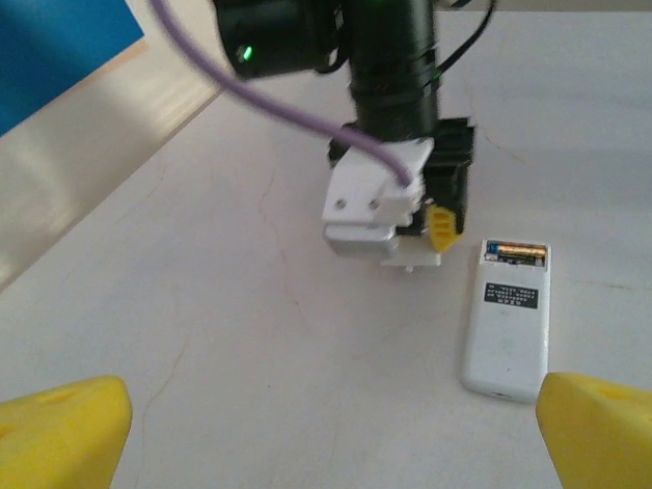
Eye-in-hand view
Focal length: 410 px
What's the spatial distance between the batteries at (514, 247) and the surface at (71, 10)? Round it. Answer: 55 cm
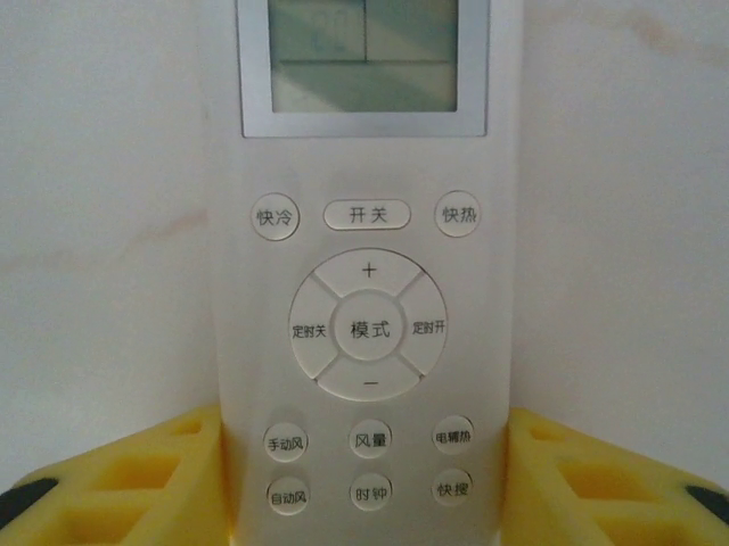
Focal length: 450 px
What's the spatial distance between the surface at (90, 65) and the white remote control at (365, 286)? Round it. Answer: 7 cm
